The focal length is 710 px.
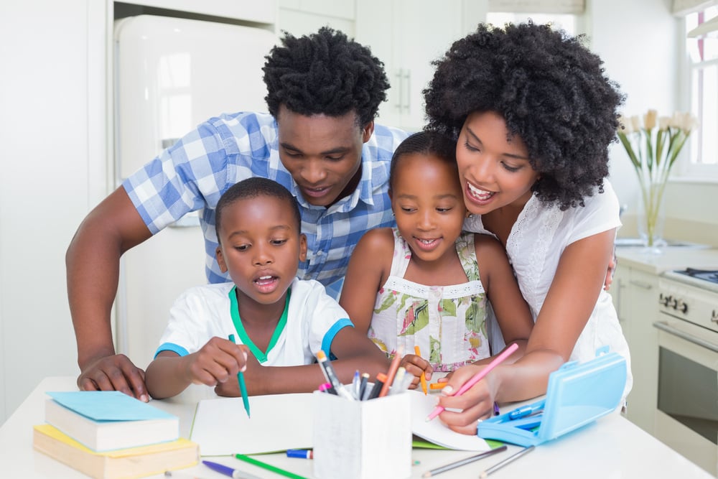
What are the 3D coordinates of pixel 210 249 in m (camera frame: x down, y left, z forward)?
(0.02, 0.35, 1.67)

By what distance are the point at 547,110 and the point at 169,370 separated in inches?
27.3

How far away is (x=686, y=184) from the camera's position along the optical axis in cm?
351

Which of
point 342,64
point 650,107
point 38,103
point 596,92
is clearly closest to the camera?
point 596,92

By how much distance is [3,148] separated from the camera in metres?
2.32

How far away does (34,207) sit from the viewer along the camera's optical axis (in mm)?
2379

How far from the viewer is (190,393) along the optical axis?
1.12m

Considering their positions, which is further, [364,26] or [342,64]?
[364,26]

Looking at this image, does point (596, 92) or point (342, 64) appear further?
point (342, 64)

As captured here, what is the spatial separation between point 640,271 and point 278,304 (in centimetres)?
203

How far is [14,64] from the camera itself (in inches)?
91.7

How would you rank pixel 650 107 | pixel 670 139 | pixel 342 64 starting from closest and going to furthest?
pixel 342 64, pixel 670 139, pixel 650 107

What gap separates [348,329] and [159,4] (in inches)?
69.8

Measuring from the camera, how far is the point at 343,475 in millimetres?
746

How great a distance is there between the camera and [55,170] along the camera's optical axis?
94.9 inches

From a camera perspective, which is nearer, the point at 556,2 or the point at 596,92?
the point at 596,92

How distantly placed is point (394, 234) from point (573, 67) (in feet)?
1.62

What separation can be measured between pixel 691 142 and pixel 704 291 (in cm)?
154

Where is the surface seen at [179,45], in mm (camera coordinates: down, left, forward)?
(-694, 644, 2557)

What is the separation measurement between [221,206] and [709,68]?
3.19 meters

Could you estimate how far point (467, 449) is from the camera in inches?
33.8

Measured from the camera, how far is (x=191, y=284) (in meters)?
2.66

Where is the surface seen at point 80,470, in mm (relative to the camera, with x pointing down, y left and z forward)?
(256, 309, 794)
